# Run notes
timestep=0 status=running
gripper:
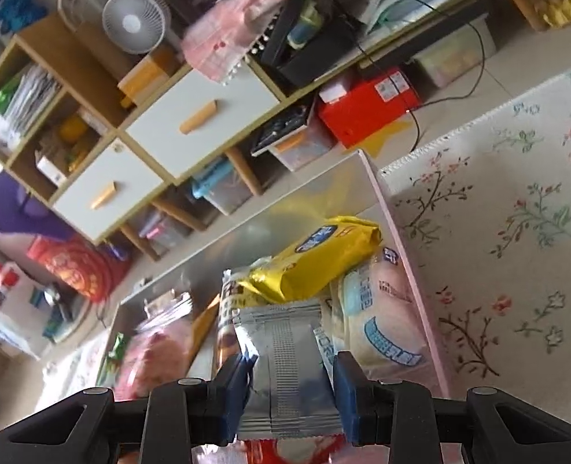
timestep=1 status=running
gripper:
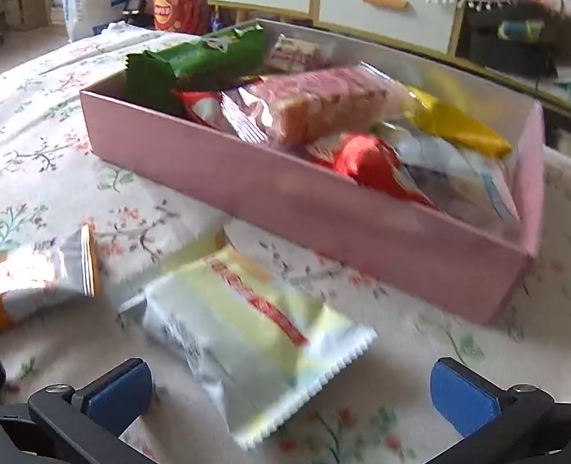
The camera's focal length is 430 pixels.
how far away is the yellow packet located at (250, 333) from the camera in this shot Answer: 14.4 centimetres.
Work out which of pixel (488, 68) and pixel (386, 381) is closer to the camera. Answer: Pixel (386, 381).
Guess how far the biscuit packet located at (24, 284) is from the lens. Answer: 15.2 centimetres.
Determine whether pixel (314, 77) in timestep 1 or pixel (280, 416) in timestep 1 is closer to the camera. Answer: Pixel (280, 416) in timestep 1.
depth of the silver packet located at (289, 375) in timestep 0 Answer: 12.6 centimetres.
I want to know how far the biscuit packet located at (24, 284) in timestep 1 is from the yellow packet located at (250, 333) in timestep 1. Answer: 9.6 centimetres.
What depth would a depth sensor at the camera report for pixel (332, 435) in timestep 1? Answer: 13.4 centimetres.
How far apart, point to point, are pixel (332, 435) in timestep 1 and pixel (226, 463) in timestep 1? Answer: 3.7 centimetres.
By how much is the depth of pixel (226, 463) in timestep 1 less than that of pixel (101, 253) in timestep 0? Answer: 130.5 centimetres.
